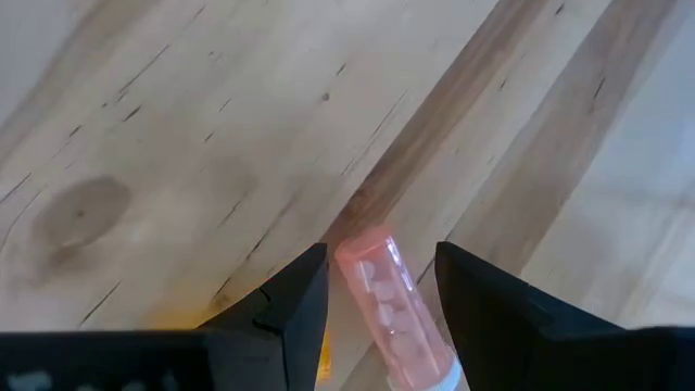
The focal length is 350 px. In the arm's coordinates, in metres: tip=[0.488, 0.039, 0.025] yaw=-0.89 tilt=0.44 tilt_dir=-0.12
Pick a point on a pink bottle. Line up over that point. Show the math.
Pink bottle: pixel (389, 304)
Going straight down, the gripper lands at: (367, 244)
Error right in the picture ≈ 0.009 m
Error up in the picture ≈ -0.023 m
Picture right, in the arm's axes = (cos(yaw), sin(yaw)) = (cos(-0.89), sin(-0.89)) = (0.629, -0.777)
Picture up, in the arm's axes = (-sin(yaw), cos(yaw)) = (0.777, 0.629)
Move = error right * picture right + error up * picture up = 0.009 * (0.629, -0.777) + (-0.023) * (0.777, 0.629) = (-0.012, -0.021) m
Goal = tip + move = (0.488, 0.039) + (-0.012, -0.021) = (0.476, 0.018) m
Length of the move = sqrt((-0.012)^2 + (-0.021)^2) = 0.024 m
Lined up before the move (within 0.02 m)? 0.024 >= 0.02, so no
